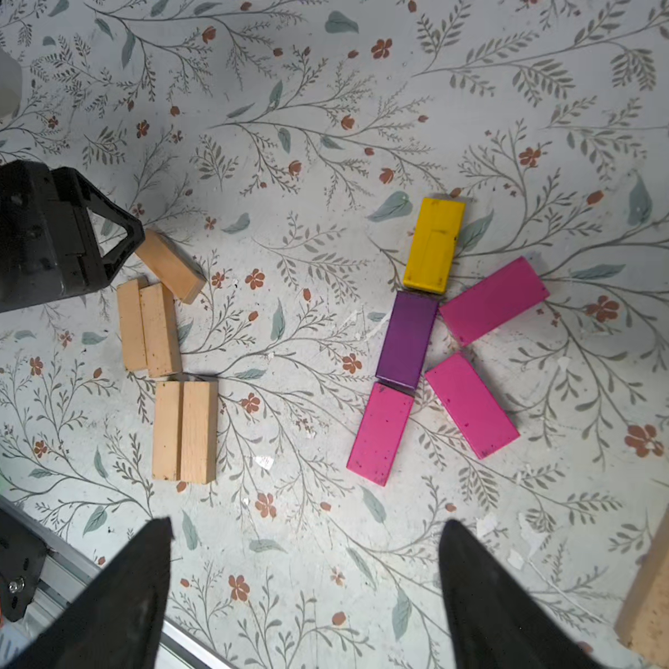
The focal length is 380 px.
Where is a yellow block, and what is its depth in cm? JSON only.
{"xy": [432, 245], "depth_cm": 26.1}
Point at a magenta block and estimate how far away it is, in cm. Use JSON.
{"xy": [381, 434], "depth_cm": 25.8}
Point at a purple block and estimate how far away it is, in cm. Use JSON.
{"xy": [406, 338], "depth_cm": 26.0}
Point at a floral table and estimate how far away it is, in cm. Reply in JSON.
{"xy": [541, 86], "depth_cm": 26.2}
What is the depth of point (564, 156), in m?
0.25
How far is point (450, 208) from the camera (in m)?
0.26
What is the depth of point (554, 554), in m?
0.23
